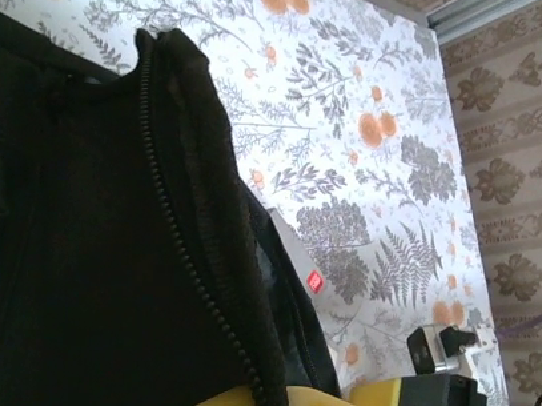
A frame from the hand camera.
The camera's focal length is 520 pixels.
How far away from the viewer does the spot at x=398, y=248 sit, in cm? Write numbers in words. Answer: fifty-nine centimetres
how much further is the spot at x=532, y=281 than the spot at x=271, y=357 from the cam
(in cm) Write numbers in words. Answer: sixty-five centimetres
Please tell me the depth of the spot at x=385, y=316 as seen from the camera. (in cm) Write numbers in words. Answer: fifty-four centimetres
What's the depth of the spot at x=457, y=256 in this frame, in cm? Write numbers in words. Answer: sixty-seven centimetres
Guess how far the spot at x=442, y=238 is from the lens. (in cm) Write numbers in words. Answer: sixty-six centimetres
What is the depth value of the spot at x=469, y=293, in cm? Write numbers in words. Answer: sixty-eight centimetres
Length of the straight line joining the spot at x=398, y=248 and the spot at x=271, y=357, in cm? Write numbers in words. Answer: fifty-three centimetres
